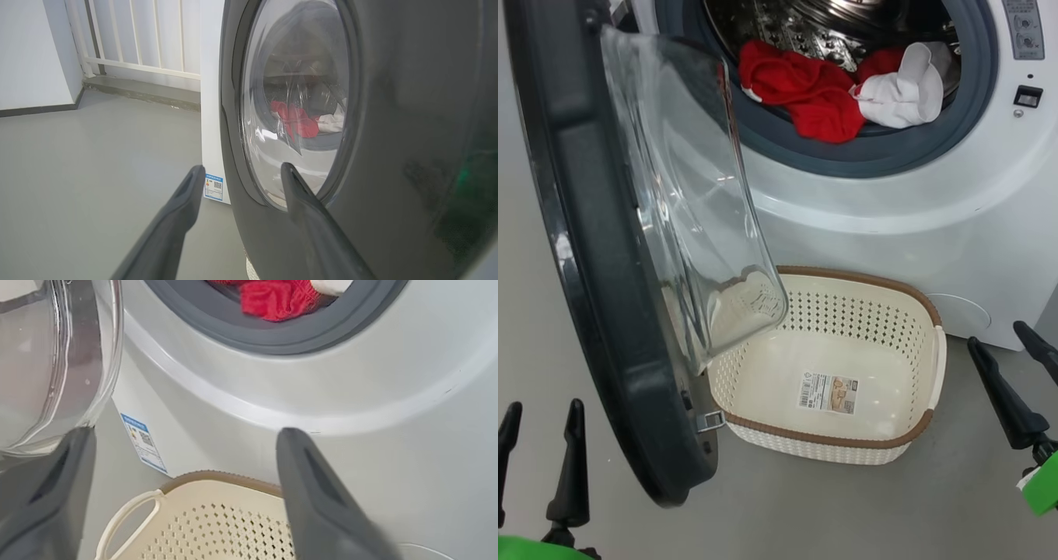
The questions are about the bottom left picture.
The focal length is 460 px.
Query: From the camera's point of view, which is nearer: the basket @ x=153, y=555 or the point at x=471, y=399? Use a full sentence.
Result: Looking at the basket @ x=153, y=555 and the point at x=471, y=399, the camera sits closer to the point at x=471, y=399.
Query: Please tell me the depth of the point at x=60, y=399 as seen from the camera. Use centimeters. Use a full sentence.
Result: Relative to the camera, the point at x=60, y=399 sits at a depth of 29.1 cm.
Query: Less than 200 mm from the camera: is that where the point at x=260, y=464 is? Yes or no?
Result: no
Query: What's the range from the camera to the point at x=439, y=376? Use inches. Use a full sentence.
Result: The z-distance from the camera to the point at x=439, y=376 is 12.6 in.
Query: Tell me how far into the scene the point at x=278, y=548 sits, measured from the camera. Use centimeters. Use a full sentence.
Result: The depth of the point at x=278, y=548 is 54.3 cm.
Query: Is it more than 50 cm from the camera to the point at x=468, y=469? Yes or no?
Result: no
